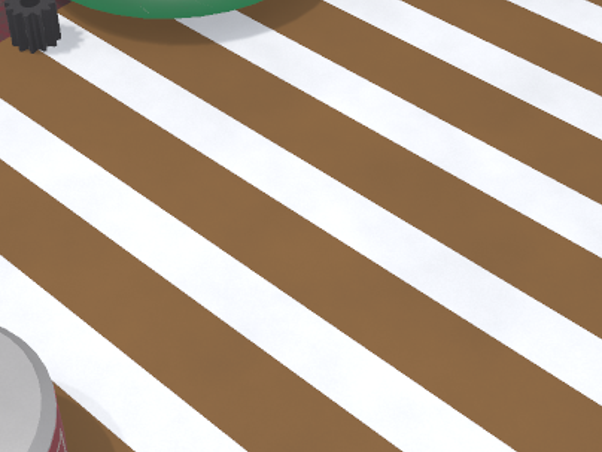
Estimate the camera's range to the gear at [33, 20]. 491 mm
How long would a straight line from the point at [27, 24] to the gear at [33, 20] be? 4 mm
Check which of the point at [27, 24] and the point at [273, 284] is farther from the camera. the point at [27, 24]
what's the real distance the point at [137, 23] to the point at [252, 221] 144 mm
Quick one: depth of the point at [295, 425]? 363 mm
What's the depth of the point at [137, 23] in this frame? 519 mm
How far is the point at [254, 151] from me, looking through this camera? 458 mm
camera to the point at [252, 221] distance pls 429 mm
